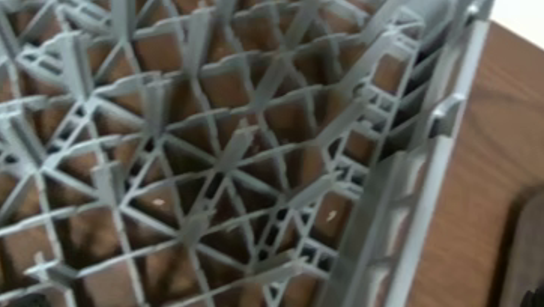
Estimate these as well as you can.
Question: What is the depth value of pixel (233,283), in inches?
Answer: Roughly 12.4 inches

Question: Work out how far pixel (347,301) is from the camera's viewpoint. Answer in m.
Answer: Roughly 0.288 meters

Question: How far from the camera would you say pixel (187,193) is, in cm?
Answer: Roughly 32.6 centimeters

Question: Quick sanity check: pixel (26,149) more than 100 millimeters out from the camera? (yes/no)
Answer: Yes

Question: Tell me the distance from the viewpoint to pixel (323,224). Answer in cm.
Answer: Roughly 34.7 centimeters

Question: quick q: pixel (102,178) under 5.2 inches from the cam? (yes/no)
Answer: No

